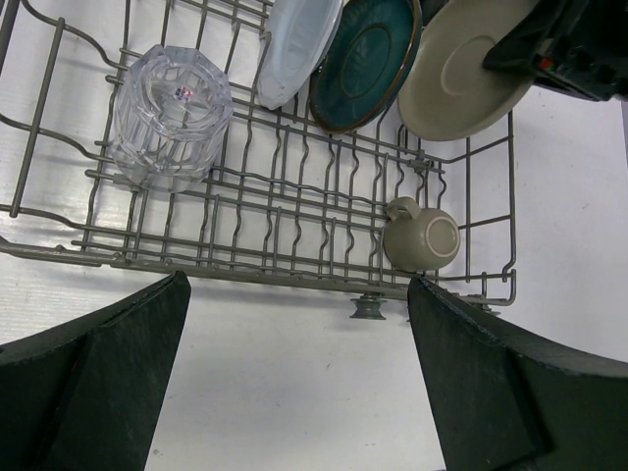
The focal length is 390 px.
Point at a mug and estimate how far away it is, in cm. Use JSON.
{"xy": [422, 237], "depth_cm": 36.2}
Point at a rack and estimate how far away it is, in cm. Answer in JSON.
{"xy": [287, 213], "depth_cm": 36.8}
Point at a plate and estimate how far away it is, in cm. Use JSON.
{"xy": [452, 98], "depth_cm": 33.4}
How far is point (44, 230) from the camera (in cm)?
28.9
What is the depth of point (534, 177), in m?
0.53
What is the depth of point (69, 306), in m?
0.29
